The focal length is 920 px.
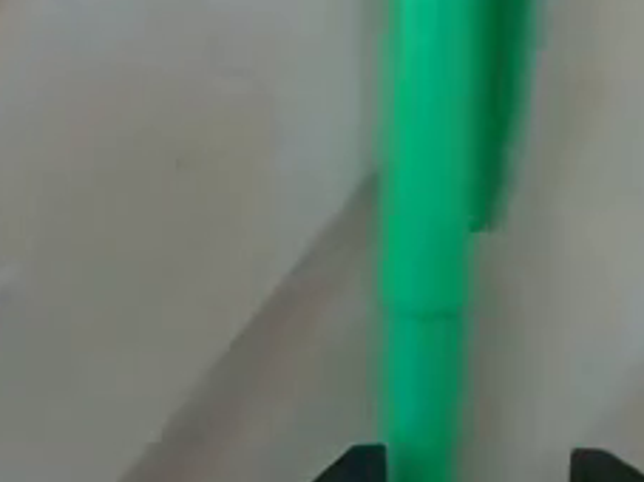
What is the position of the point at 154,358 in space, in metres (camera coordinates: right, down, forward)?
(-0.023, 0.016, 0.127)

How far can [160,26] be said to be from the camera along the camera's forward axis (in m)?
0.124

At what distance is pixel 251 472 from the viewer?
0.131 m

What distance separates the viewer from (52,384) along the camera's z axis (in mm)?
125

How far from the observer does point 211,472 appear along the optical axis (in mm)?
130

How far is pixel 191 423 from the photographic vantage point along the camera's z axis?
0.129 metres

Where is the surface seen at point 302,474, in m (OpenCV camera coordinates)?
(-0.003, 0.034, 0.132)

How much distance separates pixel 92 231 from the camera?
4.88 inches

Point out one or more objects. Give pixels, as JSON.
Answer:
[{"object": "green marker", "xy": [432, 233]}]

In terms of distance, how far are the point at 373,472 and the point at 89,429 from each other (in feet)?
0.159

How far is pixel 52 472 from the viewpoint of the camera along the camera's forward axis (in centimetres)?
12.7

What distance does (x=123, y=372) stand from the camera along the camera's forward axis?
0.126m

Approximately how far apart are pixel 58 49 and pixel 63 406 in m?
0.047
